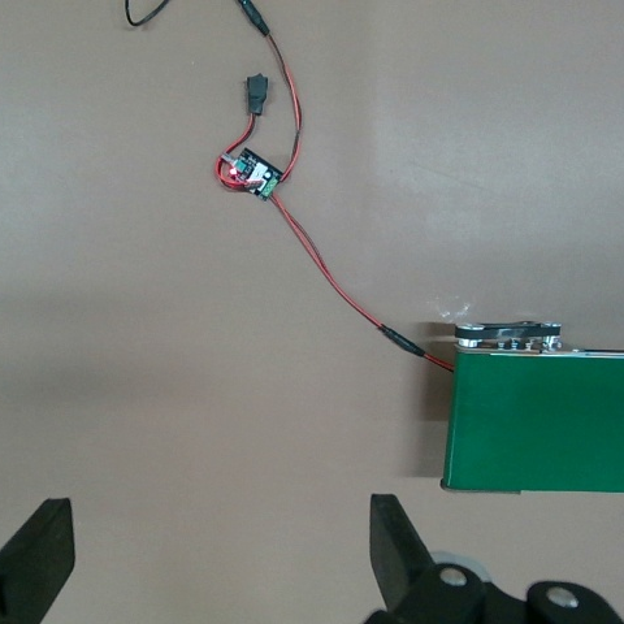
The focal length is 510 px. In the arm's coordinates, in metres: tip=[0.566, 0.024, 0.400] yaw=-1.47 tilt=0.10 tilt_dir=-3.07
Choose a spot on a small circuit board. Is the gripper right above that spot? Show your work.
Small circuit board: pixel (250, 168)
Where the gripper would land: (248, 304)
Offset right in the image ≈ 0.005 m
Offset up in the image ≈ 0.147 m
Image right, in the arm's axes = (cos(yaw), sin(yaw)) = (cos(-1.47), sin(-1.47)) = (0.101, -0.995)
Image up, in the arm's axes = (-sin(yaw), cos(yaw)) = (0.995, 0.101)
Move = offset right · image right + offset up · image up = 0.005 · (0.101, -0.995) + 0.147 · (0.995, 0.101) = (0.147, 0.010) m
New position = tip + move = (0.566, 0.024) + (0.147, 0.010) = (0.713, 0.034) m
Distance to move = √(0.147² + 0.010²) = 0.147 m
Lined up (within 0.02 m)? 0.147 ≥ 0.02, so no
